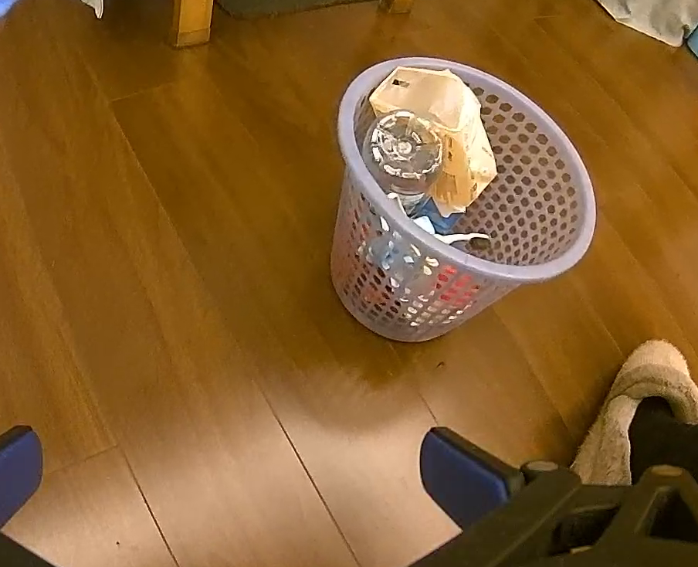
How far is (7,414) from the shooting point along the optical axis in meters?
0.469

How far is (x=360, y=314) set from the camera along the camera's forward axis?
0.602 meters

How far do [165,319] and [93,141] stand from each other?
0.261 m

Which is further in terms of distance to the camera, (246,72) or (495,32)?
(495,32)

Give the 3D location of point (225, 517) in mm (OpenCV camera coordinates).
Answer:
(-107, 215, 490)

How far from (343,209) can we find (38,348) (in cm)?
32.9

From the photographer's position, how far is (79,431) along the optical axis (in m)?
0.485

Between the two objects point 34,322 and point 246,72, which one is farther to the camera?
point 246,72

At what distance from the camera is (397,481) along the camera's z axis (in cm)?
55.5

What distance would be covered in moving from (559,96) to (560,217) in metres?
0.549

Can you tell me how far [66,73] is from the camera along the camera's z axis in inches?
27.20

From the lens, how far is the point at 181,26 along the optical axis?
718 millimetres

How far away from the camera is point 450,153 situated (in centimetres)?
49.5

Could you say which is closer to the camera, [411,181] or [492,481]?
[492,481]

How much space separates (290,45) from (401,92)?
16.02 inches

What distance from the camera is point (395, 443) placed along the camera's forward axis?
0.573 m

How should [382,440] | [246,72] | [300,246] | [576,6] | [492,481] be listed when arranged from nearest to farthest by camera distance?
[492,481], [382,440], [300,246], [246,72], [576,6]

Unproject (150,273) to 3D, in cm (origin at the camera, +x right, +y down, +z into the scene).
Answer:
(-20.9, -1.2, 58.3)

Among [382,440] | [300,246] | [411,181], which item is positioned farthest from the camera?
[300,246]

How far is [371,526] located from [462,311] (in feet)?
0.728

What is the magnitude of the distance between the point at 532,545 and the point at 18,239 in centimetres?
62.4

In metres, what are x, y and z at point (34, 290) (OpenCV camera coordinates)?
(-0.325, 0.006, 0.535)

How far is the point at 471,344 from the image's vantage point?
655 mm
